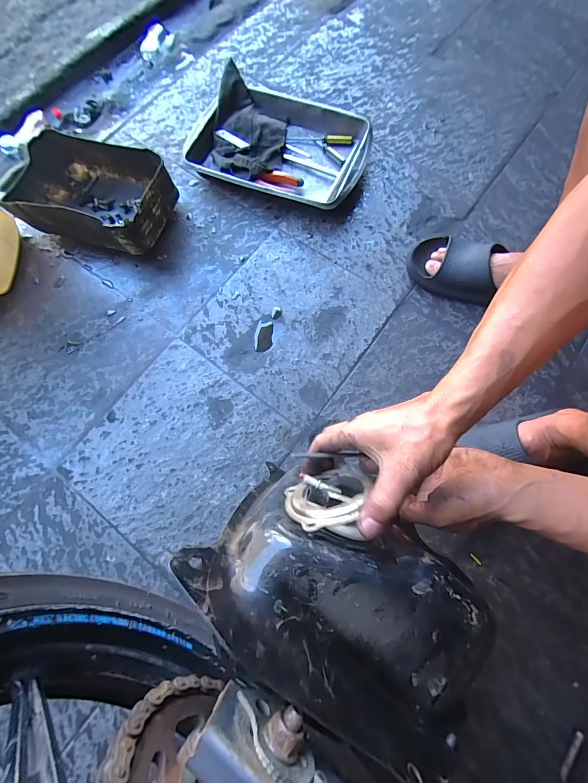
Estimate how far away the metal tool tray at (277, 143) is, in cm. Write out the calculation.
Endpoints: (203, 114), (358, 183)
True size ≈ 35.8 cm
Apparent size = sqrt((358 - 203)^2 + (183 - 114)^2) = 170 px
Focal length ≈ 330 px
Distance from the camera = focal length * true size / apparent size = 330 * 35.8 / 170 = 69.5 cm
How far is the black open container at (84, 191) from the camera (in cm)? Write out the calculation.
Endpoints: (4, 174), (174, 210)
True size ≈ 34.2 cm
Apparent size = sqrt((174 - 4)^2 + (210 - 174)^2) = 174 px
Distance from the camera = focal length * true size / apparent size = 330 * 34.2 / 174 = 64.9 cm
